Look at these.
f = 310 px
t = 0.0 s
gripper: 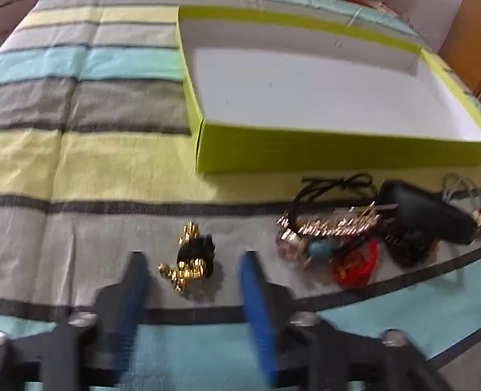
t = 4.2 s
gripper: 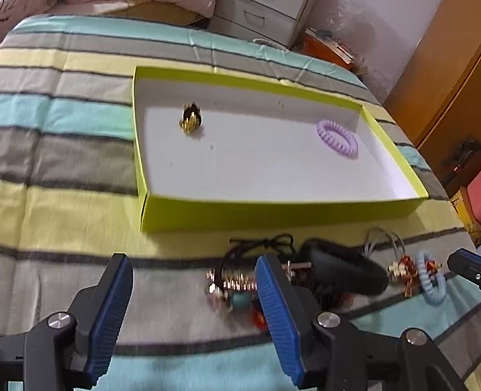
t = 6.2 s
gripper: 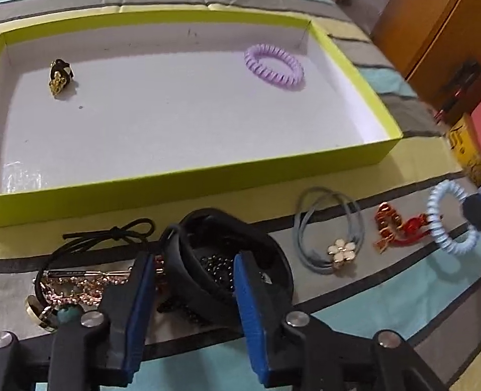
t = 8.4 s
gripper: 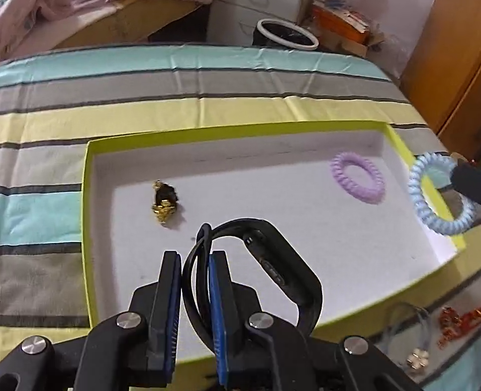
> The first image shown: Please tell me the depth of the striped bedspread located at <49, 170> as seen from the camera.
approx. 134 millimetres
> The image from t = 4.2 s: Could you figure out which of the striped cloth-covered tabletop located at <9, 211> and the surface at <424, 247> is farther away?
the surface at <424, 247>
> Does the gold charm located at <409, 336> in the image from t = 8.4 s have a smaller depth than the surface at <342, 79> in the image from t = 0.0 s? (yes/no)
yes
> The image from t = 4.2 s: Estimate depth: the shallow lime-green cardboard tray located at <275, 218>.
approx. 207 millimetres
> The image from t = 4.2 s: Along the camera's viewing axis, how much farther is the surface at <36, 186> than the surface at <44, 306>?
approx. 38 millimetres
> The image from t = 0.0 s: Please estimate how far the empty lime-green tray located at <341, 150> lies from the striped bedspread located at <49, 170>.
approx. 155 millimetres
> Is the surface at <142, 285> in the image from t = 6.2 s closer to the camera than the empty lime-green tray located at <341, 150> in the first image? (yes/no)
yes
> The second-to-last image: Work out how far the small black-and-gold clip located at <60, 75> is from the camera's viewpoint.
approx. 169 millimetres
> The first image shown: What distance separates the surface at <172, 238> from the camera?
approx. 134 millimetres
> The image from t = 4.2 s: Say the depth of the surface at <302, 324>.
approx. 79 millimetres
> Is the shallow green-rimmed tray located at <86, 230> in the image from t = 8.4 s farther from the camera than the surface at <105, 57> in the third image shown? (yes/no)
no
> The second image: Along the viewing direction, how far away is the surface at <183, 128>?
approx. 252 millimetres
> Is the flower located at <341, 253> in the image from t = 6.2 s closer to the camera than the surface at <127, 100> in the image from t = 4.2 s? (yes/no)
yes
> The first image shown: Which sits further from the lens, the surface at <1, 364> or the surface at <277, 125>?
the surface at <277, 125>
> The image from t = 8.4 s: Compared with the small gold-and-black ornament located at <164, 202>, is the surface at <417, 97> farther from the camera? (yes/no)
yes
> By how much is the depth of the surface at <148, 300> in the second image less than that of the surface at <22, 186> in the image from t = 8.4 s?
38 millimetres
